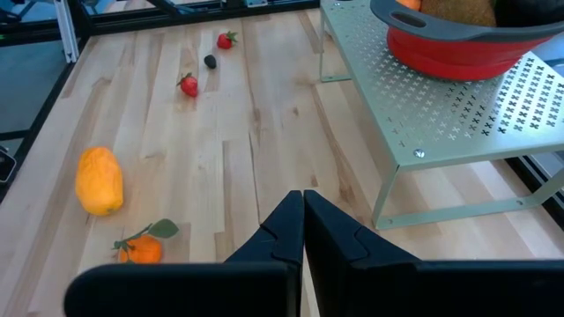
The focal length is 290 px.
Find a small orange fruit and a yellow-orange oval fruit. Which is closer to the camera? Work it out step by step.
Small orange fruit: at (145, 252), depth ~ 32.3 cm
Yellow-orange oval fruit: at (99, 188), depth ~ 36.4 cm
Depths: 32.3 < 36.4
Closer: small orange fruit
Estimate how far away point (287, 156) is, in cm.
43.2
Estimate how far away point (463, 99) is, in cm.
29.6
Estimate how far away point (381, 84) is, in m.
0.32
